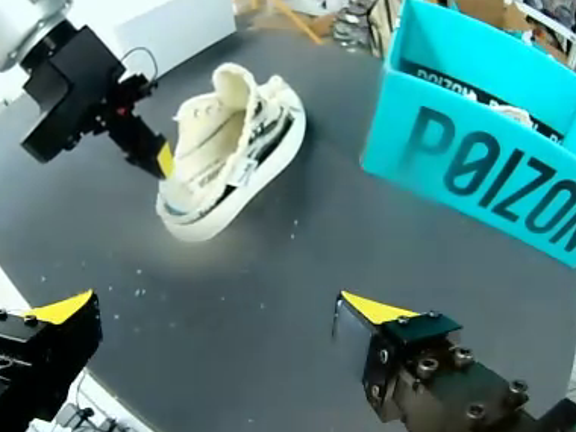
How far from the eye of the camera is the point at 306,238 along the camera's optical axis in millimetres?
362

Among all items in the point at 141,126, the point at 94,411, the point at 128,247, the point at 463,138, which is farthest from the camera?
the point at 94,411

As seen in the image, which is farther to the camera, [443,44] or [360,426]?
[443,44]

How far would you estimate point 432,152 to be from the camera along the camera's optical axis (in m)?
0.340

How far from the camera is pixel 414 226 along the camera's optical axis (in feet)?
1.222

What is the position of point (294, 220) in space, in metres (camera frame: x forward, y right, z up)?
(0.374, 0.008, -0.005)

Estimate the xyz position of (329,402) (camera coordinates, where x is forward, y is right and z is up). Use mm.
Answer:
(268, 48, -177)

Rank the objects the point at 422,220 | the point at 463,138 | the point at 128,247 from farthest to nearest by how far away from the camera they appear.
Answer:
the point at 422,220, the point at 128,247, the point at 463,138

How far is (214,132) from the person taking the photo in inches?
14.43

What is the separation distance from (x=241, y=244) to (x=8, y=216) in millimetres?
374

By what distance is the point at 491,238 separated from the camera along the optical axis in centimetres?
36.4

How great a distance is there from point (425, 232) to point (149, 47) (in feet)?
1.745

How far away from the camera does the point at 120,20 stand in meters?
0.407

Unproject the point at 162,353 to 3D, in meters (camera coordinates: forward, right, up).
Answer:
(0.283, -0.118, -0.142)

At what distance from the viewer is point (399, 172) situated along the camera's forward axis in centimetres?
39.0

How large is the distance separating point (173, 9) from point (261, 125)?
343 millimetres

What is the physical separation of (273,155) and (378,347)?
325mm

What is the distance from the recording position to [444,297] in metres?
0.325

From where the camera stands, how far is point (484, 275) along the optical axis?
1.108ft

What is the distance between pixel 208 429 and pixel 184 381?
5.6cm

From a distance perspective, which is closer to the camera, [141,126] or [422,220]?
[141,126]

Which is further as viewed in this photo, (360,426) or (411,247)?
(411,247)

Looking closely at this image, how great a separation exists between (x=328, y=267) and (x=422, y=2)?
45.8 cm
